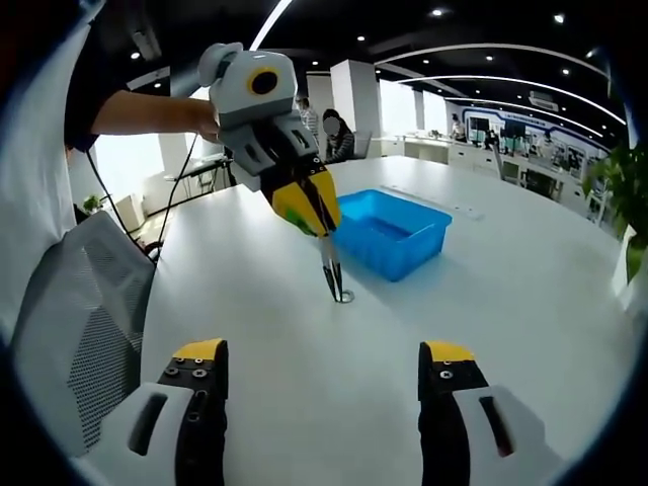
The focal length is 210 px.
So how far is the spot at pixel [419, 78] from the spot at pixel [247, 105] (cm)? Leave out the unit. 619.4
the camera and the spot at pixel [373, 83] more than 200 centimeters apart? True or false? True.
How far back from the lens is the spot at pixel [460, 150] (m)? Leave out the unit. 1.987
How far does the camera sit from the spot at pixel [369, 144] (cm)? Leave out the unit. 216.1
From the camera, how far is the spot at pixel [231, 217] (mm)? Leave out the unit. 468
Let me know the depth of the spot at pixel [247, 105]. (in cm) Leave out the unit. 14.1
